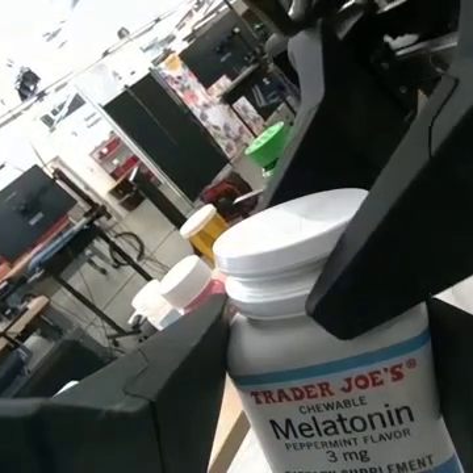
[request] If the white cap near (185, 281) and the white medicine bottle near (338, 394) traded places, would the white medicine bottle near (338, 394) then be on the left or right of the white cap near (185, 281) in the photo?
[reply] Left.
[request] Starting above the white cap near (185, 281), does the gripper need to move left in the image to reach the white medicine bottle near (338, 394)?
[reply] No.
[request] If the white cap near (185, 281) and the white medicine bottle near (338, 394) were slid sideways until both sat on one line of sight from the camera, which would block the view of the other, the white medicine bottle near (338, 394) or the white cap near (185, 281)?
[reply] The white medicine bottle.
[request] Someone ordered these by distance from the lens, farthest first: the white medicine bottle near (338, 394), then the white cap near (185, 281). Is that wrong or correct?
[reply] Wrong.
